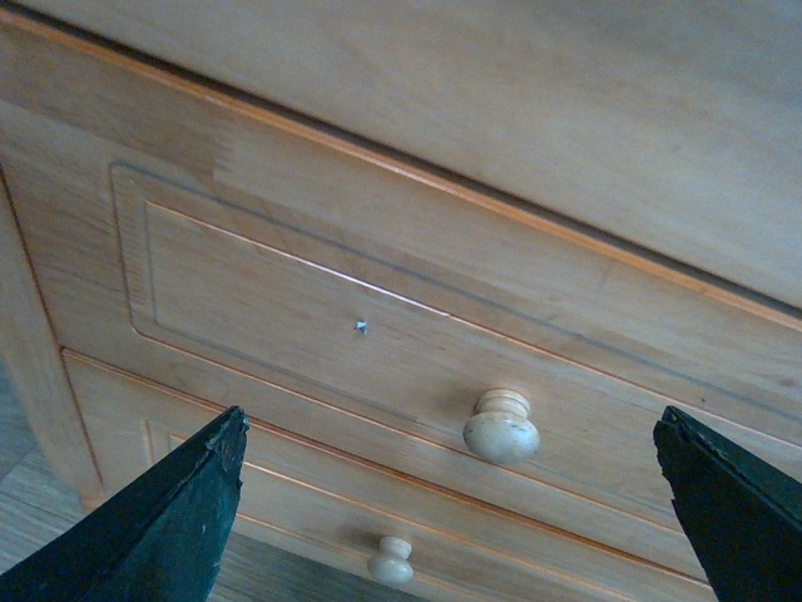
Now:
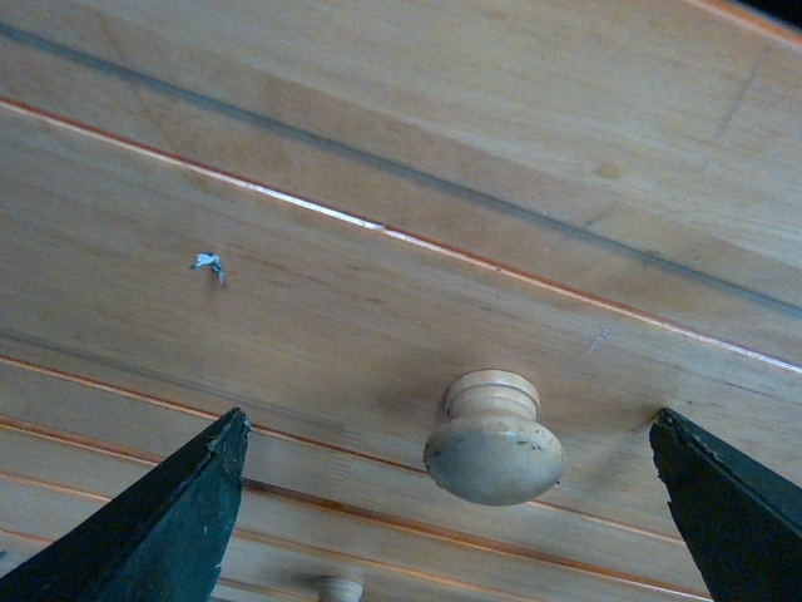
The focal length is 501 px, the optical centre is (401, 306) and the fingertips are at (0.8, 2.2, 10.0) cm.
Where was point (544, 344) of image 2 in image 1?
[530, 376]
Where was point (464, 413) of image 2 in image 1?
[486, 410]
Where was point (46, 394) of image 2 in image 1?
[240, 388]
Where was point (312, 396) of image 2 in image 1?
[400, 399]
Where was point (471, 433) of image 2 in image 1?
[488, 419]
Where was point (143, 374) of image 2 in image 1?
[303, 380]
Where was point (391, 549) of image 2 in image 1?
[435, 513]
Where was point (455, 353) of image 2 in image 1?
[483, 378]
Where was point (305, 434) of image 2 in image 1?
[391, 423]
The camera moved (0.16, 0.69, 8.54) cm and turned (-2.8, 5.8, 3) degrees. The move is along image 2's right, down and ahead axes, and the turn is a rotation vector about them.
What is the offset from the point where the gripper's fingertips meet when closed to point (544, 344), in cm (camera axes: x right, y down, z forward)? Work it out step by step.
Match in image 1: (530, 376)
Lens distortion: small
Corrected for the turn = (530, 376) rotated by (2.8, -5.8, -3) degrees = (479, 345)
Shift in x = 479 − 544 = -65 px
Pixels from centre = 479 − 401 = 78 px
Depth = (focal length × move right − pixels from centre × move ahead) / shift = (501 × 0.16 − 78 × 8.54) / (-65) = (80.16 − 666.12) / (-65) = -585.96 / (-65) = 9.0 cm
Right of the camera = (x − centre x) × depth / focal length = (544 − 401) × 9.0 / 501 = 2.6 cm
Down from the camera = (y − centre y) × depth / focal length = (344 − 306) × 9.0 / 501 = 0.7 cm
From the fingertips = (right, down, depth) − fingertips = (2.6, 0.7, 9.0) − (0.8, 2.2, 10.0) = (1.8, -1.5, -1.0) cm
Would the fingertips close on that exact spot? no
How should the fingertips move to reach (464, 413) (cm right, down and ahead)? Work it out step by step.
Match in image 1: (486, 410)
Lens distortion: small
Corrected for the turn = (486, 410) rotated by (2.8, -5.8, -3) degrees = (439, 380)
Shift in y = 380 − 413 = -33 px
Pixels from centre = 380 − 306 = 74 px
Depth = (focal length × move down − pixels from centre × move ahead) / shift = (501 × 0.69 − 74 × 8.54) / (-33) = (345.69 − 631.96) / (-33) = -286.27 / (-33) = 8.7 cm
Right of the camera = (x − centre x) × depth / focal length = (464 − 401) × 8.7 / 501 = 1.1 cm
Down from the camera = (y − centre y) × depth / focal length = (413 − 306) × 8.7 / 501 = 1.9 cm
From the fingertips = (right, down, depth) − fingertips = (1.1, 1.9, 8.7) − (0.8, 2.2, 10.0) = (0.3, -0.3, -1.3) cm
Would the fingertips close on that exact spot? maybe
